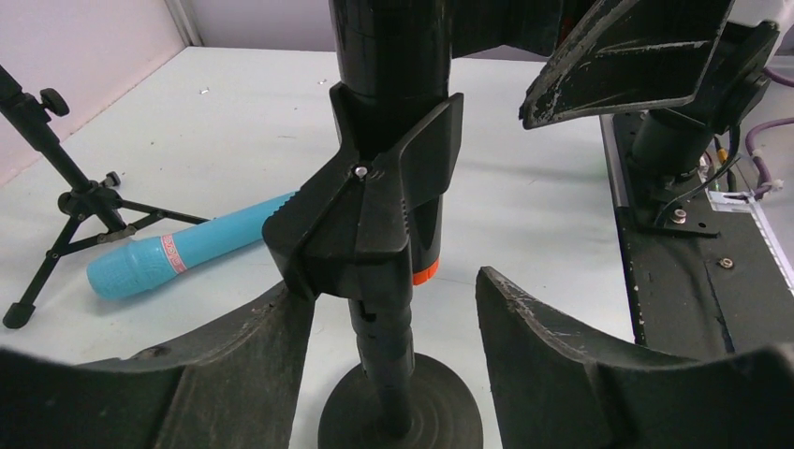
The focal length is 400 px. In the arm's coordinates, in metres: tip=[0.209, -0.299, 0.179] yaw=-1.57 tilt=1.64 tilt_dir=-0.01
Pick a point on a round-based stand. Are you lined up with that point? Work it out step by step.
Round-based stand: at (445, 412)
Where the gripper would land if it went straight down: (395, 276)
Gap right in the picture ≈ 0.019 m
Gap up in the picture ≈ 0.006 m, after correcting for the viewing angle (in raw pixels, the point is below the landing spot)
Picture right, in the arm's axes = (cos(yaw), sin(yaw)) = (cos(-1.57), sin(-1.57)) = (0.001, -1.000)
Picture up, in the arm's axes = (-sin(yaw), cos(yaw)) = (1.000, 0.001)
Move = gap right × picture right + gap up × picture up = 0.019 × (0.001, -1.000) + 0.006 × (1.000, 0.001) = (0.006, -0.019) m
New position = tip + move = (0.209, -0.299) + (0.006, -0.019) = (0.215, -0.318) m
Length of the move = √(0.006² + (-0.019)²) = 0.01992 m
Lined up (within 0.02 m)? 0.01992 < 0.02, so yes
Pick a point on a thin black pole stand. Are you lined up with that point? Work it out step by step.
Thin black pole stand: at (92, 198)
Where the gripper would land if it went straight down: (395, 276)
Gap right in the picture ≈ -0.285 m
Gap up in the picture ≈ 0.179 m
Picture right, in the arm's axes = (cos(yaw), sin(yaw)) = (cos(-1.57), sin(-1.57)) = (0.001, -1.000)
Picture up, in the arm's axes = (-sin(yaw), cos(yaw)) = (1.000, 0.001)
Move = gap right × picture right + gap up × picture up = -0.285 × (0.001, -1.000) + 0.179 × (1.000, 0.001) = (0.179, 0.285) m
New position = tip + move = (0.209, -0.299) + (0.179, 0.285) = (0.388, -0.014) m
Length of the move = √(0.179² + 0.285²) = 0.337 m
Lined up (within 0.02 m)? 0.337 ≥ 0.02, so no
